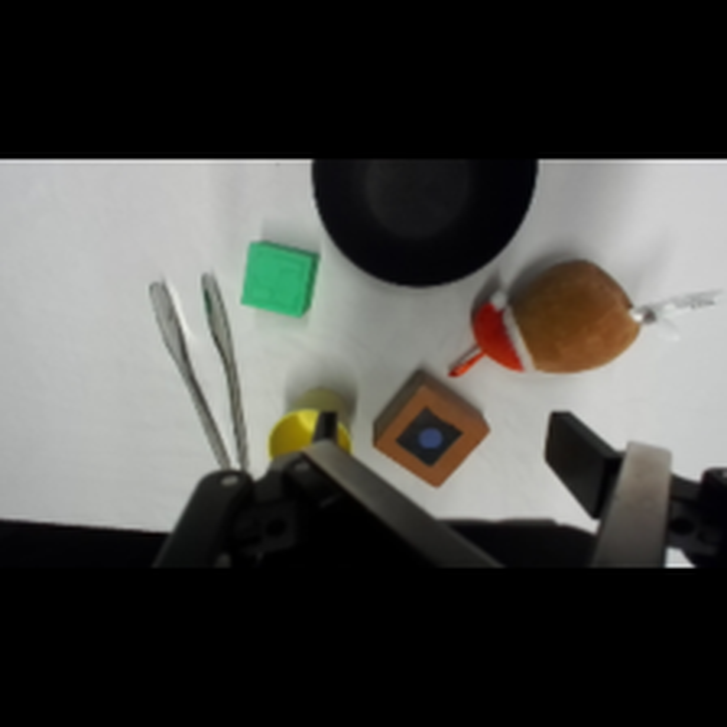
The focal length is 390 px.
So is the point at (352, 183) further from the camera than 70 centimeters, would you say?
No
Tell me the distance between the point at (449, 394) and the point at (17, 446). In cm, please.
Roughly 50.7 centimeters in a straight line.
Tell me the distance from the viewpoint to the point at (420, 219). In cm, please.
The camera is 37.2 centimeters from the point at (420, 219).
depth check: the point at (468, 446) beyond the point at (76, 468)?
No
Who's closer to the camera, the point at (17, 446) or the point at (569, 202)?
The point at (569, 202) is in front.
Range to the point at (449, 394) in cm?
I'd estimate 41.2 centimeters.
